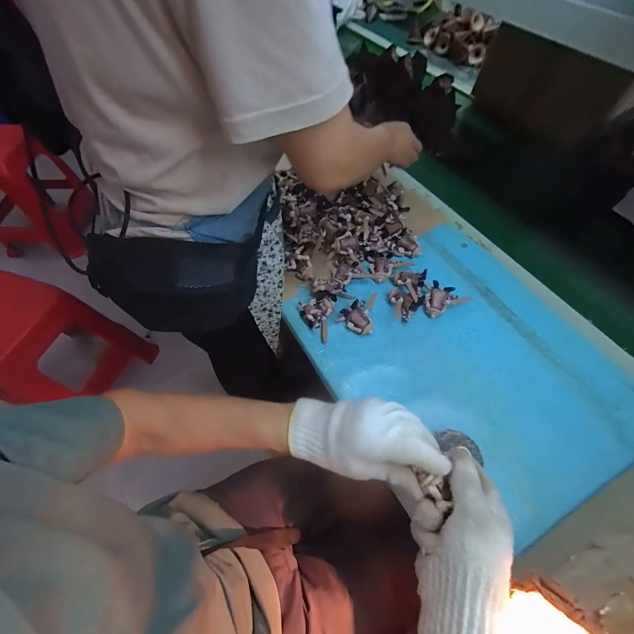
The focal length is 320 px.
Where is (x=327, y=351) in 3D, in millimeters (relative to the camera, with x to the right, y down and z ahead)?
(17, 58, 535)

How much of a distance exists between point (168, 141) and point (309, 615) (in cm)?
64.7

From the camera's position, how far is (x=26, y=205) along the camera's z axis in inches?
52.44

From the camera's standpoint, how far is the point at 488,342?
0.533 meters

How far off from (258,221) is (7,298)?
2.929 feet

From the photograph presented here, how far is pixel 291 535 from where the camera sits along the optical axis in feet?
1.769

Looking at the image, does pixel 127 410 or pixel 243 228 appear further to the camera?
pixel 243 228

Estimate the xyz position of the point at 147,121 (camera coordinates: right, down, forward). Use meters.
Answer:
(-0.177, -0.205, 0.333)

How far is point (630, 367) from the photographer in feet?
1.694

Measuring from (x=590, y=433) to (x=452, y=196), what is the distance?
649mm

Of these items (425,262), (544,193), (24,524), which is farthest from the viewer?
(544,193)

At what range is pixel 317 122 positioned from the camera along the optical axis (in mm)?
319

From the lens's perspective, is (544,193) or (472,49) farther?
(472,49)

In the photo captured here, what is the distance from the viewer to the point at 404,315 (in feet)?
1.828

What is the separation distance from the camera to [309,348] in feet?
1.773

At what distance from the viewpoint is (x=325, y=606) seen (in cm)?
46.9

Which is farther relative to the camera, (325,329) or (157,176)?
(325,329)

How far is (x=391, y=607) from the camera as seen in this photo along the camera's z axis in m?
0.549

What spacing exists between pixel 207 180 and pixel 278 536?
534 mm

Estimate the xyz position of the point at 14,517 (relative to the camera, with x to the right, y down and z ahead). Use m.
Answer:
(-0.209, 0.139, 0.220)

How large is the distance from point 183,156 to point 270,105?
126mm

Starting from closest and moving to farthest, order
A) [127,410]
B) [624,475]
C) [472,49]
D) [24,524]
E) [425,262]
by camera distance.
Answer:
[24,524] < [127,410] < [624,475] < [425,262] < [472,49]

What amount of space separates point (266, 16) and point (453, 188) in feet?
2.449
